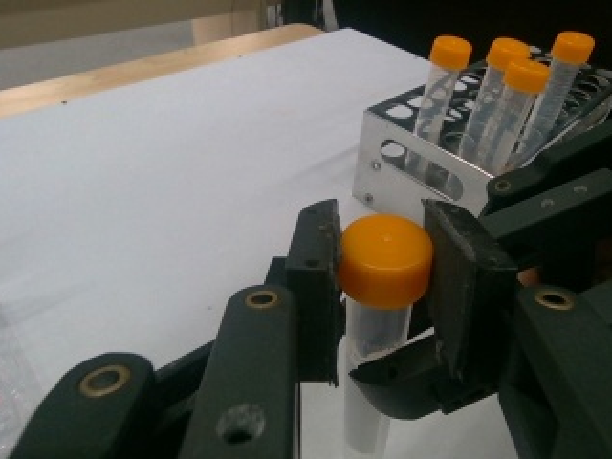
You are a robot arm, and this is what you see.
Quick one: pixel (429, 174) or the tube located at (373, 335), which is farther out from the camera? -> Pixel (429, 174).
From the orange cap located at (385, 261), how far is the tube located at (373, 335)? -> 0.022 meters.
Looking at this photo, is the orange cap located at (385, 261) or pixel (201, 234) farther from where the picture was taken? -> Pixel (201, 234).
